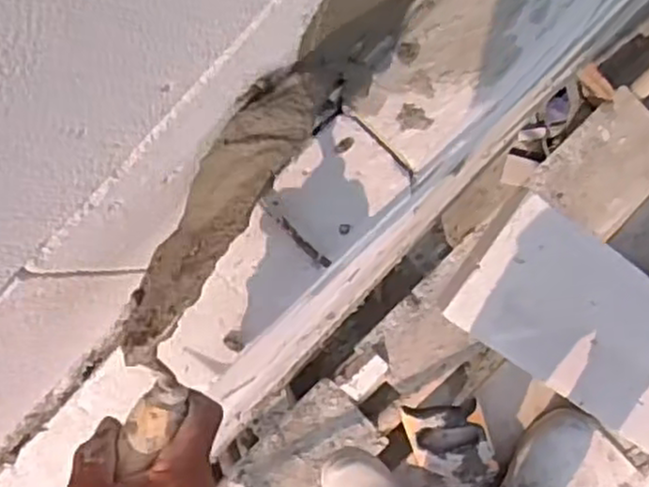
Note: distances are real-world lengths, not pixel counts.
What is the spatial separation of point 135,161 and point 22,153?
0.274 ft

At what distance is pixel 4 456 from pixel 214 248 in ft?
1.052

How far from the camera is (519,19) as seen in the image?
550 mm

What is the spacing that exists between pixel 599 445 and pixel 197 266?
2.649 feet

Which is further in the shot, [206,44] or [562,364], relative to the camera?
[562,364]

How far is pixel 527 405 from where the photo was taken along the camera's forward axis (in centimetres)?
100.9

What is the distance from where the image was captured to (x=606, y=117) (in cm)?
256.1

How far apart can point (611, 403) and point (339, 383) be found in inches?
71.67

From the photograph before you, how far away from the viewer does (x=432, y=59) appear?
1.854ft

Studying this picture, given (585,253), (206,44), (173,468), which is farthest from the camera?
(585,253)

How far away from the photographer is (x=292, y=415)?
273.7 cm

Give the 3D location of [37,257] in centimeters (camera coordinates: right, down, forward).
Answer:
(-13.7, 0.9, 38.4)

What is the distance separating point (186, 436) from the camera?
42.7cm

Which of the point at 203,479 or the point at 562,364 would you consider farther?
the point at 562,364

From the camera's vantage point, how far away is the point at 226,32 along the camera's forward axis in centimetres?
36.0

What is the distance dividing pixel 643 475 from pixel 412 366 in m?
1.712

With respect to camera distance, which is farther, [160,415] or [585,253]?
[585,253]

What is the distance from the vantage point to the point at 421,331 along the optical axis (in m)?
2.694

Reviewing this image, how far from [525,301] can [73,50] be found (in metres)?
0.725

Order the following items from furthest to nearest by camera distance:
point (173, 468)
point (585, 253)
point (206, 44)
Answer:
point (585, 253) > point (173, 468) > point (206, 44)

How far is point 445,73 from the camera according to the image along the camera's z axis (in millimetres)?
564

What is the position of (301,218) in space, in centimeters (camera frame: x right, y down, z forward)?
(-1.5, -1.8, 58.0)

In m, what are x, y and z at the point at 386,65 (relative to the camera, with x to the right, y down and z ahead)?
(0.050, -0.133, 0.568)
